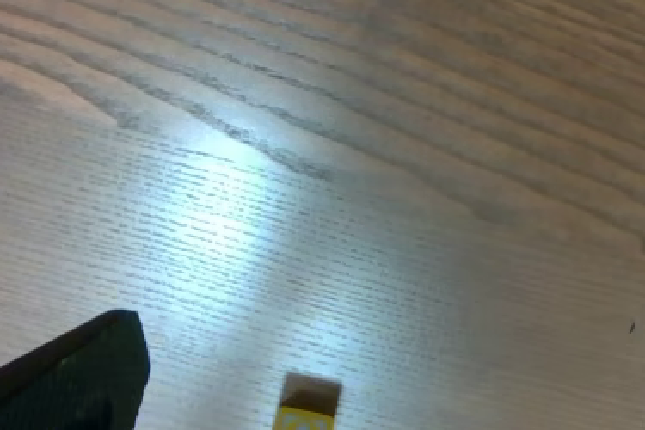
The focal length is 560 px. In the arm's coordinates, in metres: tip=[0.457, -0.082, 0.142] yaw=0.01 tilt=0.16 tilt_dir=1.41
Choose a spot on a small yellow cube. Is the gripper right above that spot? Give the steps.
Small yellow cube: at (303, 425)
Spot straight below the gripper: (384, 119)
Error right in the picture: about -0.041 m
Error up in the picture: about -0.160 m
Picture right, in the arm's axes = (cos(yaw), sin(yaw)) = (cos(0.01), sin(0.01)) = (1.000, 0.010)
Picture up, in the arm's axes = (-sin(yaw), cos(yaw)) = (-0.010, 1.000)
Move = error right * picture right + error up * picture up = -0.041 * (1.000, 0.010) + (-0.160) * (-0.010, 1.000) = (-0.039, -0.160) m
Goal = tip + move = (0.457, -0.082) + (-0.039, -0.160) = (0.418, -0.242) m
Length of the move = sqrt((-0.039)^2 + (-0.160)^2) = 0.165 m
Lined up (within 0.02 m)? 0.165 >= 0.02, so no
